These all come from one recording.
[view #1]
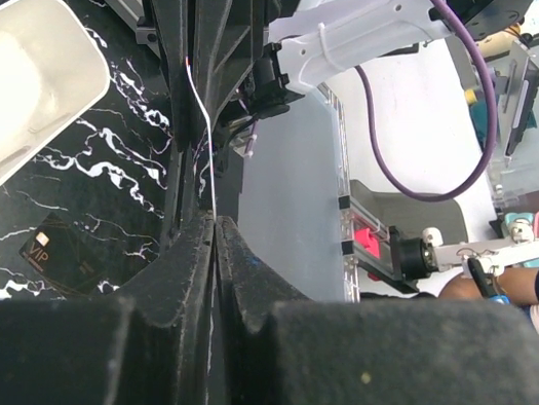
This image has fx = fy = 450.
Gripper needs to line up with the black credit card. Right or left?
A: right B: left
B
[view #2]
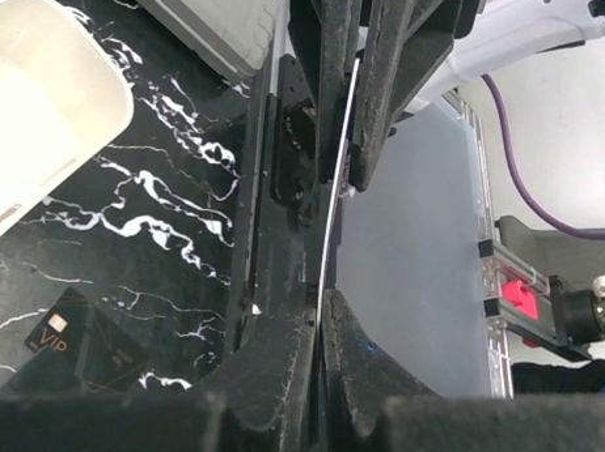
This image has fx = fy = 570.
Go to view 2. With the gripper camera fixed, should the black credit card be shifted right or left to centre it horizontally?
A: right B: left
A
